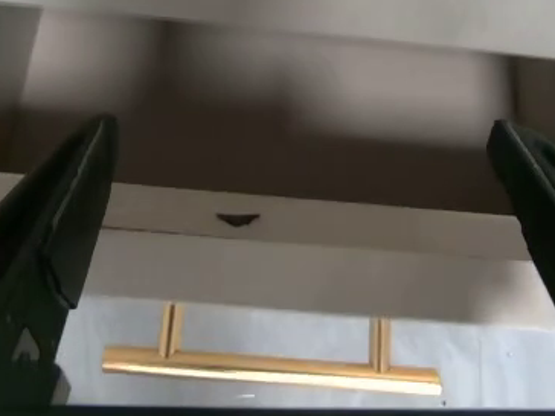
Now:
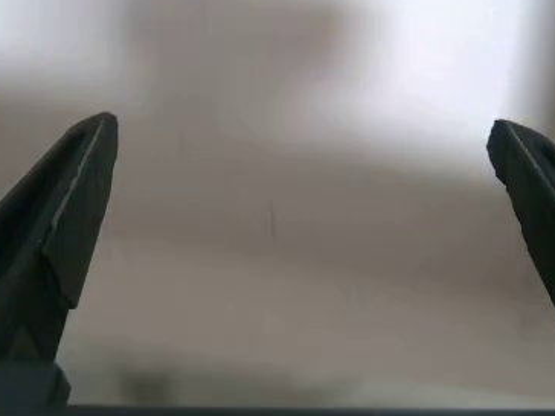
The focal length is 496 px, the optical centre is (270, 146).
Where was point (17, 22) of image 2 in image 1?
out of view
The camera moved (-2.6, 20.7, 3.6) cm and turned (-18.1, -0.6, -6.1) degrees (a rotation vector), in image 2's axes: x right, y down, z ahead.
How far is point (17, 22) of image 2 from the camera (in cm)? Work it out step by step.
Same point in image 1: out of view, so can't triangulate
Estimated depth ≈ 25.7 cm
